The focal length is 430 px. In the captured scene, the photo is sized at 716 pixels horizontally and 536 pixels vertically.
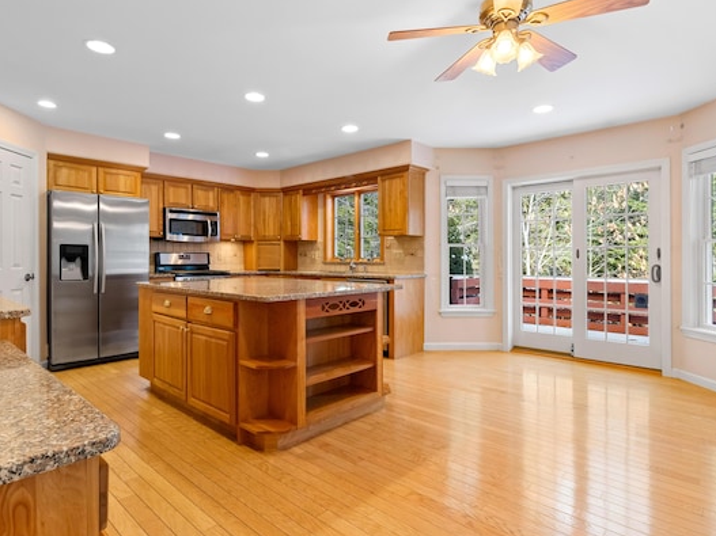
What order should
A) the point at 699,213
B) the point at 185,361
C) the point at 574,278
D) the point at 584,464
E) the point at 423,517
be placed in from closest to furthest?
1. the point at 423,517
2. the point at 584,464
3. the point at 185,361
4. the point at 699,213
5. the point at 574,278

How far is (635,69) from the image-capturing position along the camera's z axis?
3.23 m

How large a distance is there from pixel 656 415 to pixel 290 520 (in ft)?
8.96

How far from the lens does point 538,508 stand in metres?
1.96

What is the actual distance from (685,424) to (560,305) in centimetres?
219

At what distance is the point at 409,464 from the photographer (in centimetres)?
236

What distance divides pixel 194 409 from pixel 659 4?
3.73 m

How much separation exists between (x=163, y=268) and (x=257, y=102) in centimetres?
293

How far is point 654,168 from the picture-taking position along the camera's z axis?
4390 mm

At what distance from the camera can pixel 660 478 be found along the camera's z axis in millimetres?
2235

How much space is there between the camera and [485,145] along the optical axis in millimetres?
5281

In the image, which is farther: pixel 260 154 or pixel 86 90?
pixel 260 154

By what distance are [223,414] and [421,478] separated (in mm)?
1281

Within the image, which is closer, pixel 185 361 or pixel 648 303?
pixel 185 361

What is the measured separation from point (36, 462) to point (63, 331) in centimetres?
448

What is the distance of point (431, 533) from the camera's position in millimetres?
1767

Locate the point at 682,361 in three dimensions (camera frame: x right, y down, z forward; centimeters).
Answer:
(306, 89, 416)

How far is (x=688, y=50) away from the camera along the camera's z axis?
296cm

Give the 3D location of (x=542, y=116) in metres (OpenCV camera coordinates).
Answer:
(1.76, -1.45, 4.21)

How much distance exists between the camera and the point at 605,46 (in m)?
2.88

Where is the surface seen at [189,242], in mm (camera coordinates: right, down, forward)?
(-2350, -358, 5948)

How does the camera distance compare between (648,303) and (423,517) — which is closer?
(423,517)

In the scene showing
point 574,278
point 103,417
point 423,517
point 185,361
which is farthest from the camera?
point 574,278
